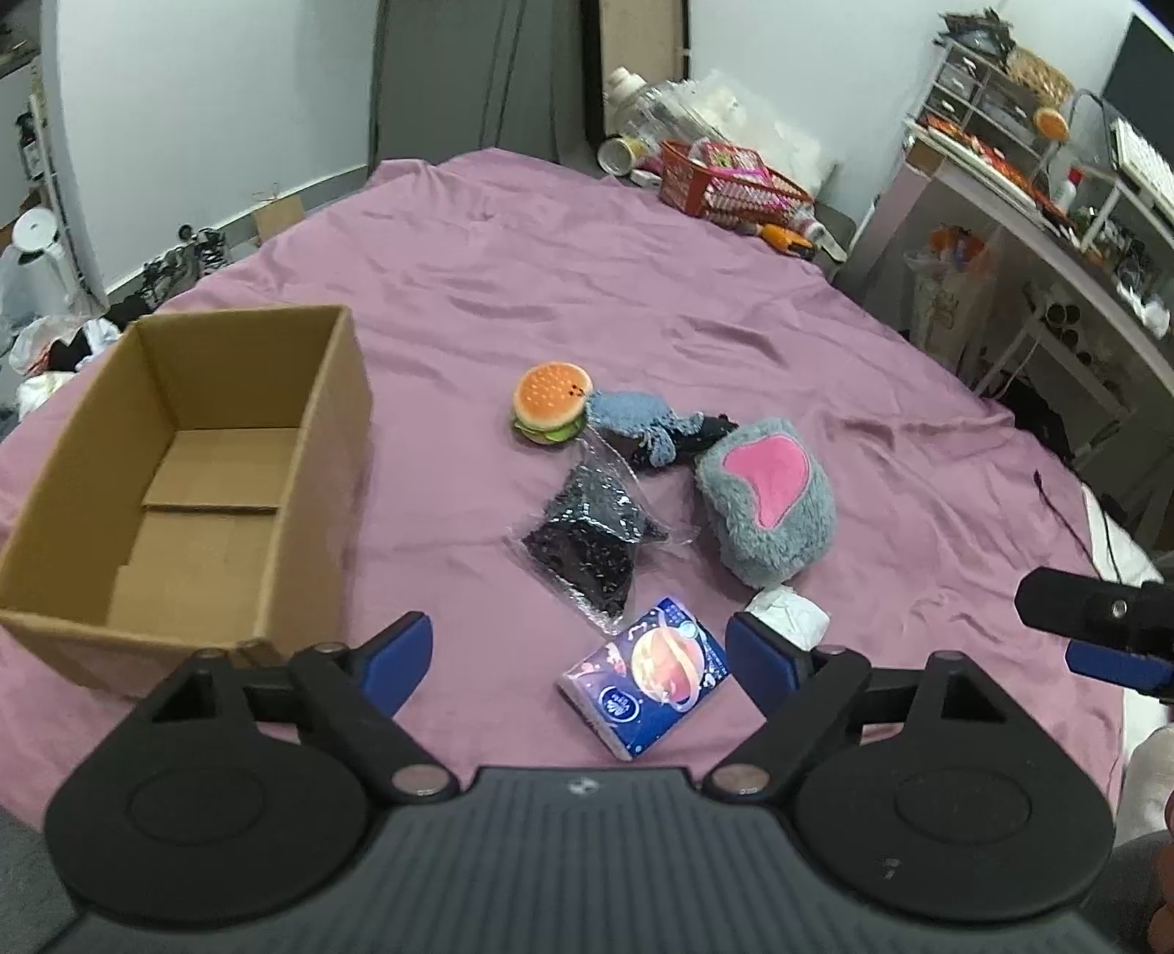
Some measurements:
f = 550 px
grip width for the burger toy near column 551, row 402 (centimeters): 4.7
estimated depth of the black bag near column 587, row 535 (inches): 10.7
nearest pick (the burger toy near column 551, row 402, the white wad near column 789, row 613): white wad
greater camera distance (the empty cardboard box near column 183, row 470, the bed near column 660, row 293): bed
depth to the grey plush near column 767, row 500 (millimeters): 261
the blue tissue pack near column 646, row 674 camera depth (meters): 0.235
